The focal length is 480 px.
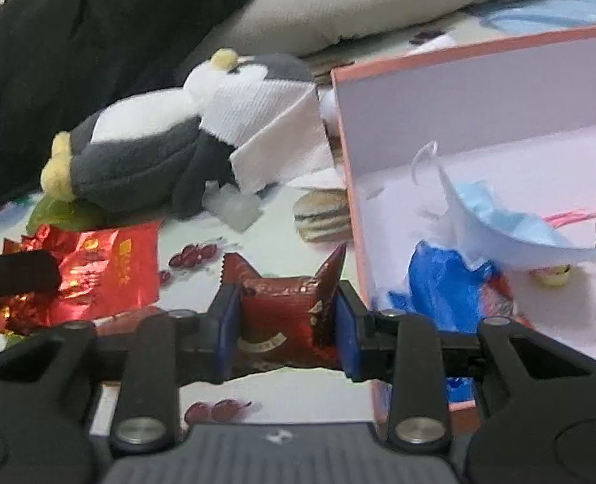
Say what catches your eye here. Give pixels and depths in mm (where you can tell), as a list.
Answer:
- blue face mask (506,226)
- dark red snack packet (281,296): 130 mm
- blue bag (442,290): 292 mm
- pink box (557,46): 391 mm
- red foil packet (88,271): 217 mm

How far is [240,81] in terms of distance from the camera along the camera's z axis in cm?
47.8

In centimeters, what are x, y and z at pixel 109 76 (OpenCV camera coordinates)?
(-25.7, -22.0, 58.4)

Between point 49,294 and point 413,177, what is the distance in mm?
361

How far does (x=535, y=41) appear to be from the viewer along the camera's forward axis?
0.390 m

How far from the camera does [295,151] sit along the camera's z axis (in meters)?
0.497

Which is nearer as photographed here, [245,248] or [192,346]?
[192,346]

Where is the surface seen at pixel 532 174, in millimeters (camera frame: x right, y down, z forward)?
(229, -59, 421)

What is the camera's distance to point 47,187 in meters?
0.444

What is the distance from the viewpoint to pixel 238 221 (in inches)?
18.68

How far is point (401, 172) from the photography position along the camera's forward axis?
1.553ft

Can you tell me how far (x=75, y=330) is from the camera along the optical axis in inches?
3.42

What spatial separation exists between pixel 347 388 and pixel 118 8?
571 millimetres

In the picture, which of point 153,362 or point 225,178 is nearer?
point 153,362

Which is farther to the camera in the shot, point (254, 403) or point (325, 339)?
point (254, 403)

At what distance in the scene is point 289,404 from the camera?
1.043 ft

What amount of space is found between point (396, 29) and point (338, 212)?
451 mm

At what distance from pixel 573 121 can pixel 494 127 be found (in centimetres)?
9.7
